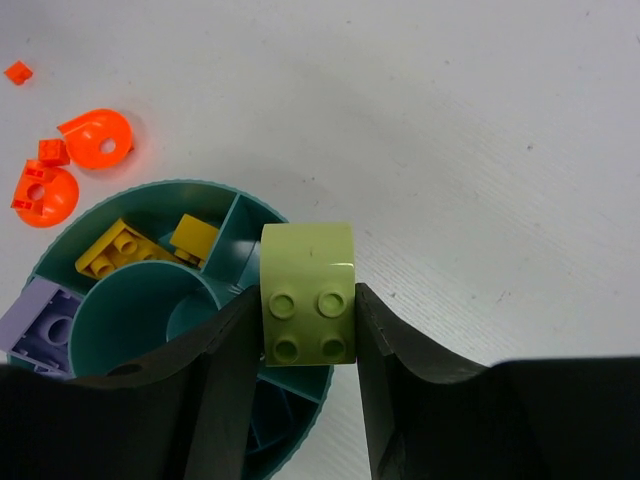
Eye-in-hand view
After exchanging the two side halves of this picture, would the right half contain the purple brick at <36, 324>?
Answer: yes
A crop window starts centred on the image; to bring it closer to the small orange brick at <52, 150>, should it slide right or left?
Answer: left
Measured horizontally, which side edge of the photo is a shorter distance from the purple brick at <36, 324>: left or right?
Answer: left
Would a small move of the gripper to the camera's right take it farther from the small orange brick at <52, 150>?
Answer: yes
